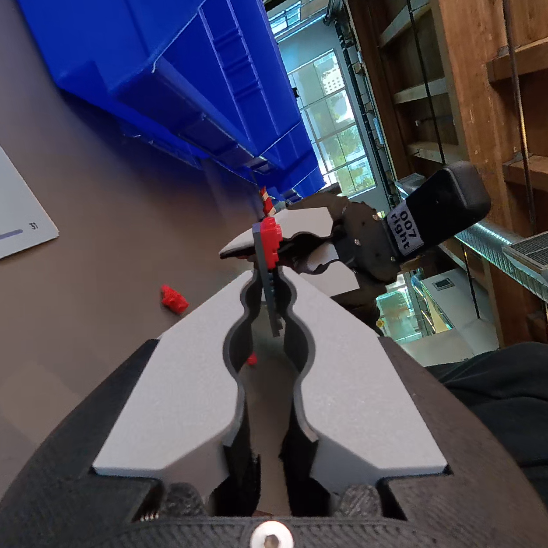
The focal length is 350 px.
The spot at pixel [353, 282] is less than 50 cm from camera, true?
yes
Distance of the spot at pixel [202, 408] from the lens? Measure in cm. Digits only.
7.3
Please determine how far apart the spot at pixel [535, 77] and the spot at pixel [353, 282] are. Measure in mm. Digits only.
5135
